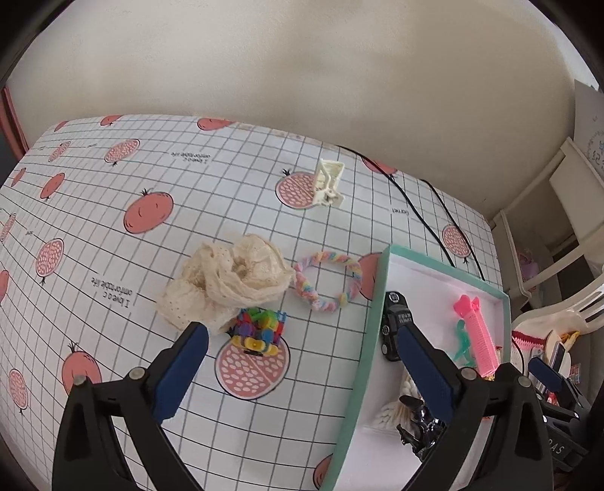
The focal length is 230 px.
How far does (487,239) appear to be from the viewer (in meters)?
0.337

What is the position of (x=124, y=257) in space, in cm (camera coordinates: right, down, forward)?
(-20.0, -0.1, 20.5)

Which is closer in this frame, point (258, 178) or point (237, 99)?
point (258, 178)

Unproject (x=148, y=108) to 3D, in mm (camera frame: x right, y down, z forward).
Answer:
(-378, -371, 386)

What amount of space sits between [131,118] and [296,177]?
0.402m

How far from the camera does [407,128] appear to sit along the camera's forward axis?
1.153ft

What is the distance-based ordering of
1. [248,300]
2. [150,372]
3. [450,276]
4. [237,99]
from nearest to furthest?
[150,372] → [248,300] → [450,276] → [237,99]

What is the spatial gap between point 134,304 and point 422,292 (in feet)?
1.053

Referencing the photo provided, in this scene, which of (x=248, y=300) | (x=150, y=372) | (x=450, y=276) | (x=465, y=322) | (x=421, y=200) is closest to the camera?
(x=150, y=372)

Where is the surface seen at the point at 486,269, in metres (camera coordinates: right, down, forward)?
(0.315, 0.018, 0.301)

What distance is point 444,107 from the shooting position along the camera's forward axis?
28.7cm

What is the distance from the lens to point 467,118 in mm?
281

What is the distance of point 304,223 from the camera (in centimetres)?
26.8

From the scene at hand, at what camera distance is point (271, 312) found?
0.621 ft

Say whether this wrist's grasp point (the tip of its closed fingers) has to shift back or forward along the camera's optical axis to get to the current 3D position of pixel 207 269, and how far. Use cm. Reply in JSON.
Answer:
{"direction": "forward", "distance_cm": 3.2}

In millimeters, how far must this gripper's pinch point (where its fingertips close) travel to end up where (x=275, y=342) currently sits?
63

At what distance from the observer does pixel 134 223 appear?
22.5 centimetres

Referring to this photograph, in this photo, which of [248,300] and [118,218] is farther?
[118,218]

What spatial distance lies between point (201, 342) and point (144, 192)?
0.840 ft

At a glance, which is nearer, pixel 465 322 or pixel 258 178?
pixel 465 322

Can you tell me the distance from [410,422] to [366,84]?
471mm

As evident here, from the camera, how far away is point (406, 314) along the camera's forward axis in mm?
204

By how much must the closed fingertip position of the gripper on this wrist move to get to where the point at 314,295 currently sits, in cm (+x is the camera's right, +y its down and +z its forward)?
(1.2, -0.1, 7.7)

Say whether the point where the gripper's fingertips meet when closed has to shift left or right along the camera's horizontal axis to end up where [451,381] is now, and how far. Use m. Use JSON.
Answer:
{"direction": "right", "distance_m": 0.052}

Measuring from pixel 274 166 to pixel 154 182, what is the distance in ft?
0.563

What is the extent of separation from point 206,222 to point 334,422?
248 millimetres

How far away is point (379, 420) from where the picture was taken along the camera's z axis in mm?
167
